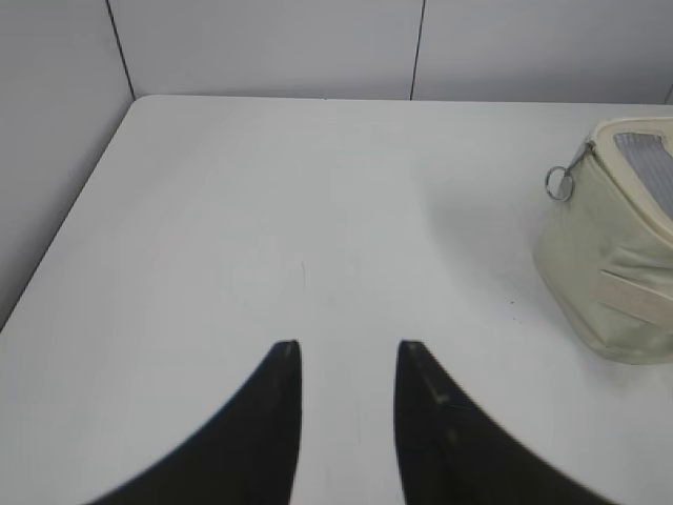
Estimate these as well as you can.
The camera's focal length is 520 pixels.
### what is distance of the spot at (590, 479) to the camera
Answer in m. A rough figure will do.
about 0.34m

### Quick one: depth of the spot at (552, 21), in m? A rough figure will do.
about 0.68m

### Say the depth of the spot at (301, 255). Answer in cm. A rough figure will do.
about 49cm

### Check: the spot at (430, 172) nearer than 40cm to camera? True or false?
false

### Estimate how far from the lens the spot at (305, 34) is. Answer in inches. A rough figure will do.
about 26in

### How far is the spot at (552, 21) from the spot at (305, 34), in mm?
about 324mm

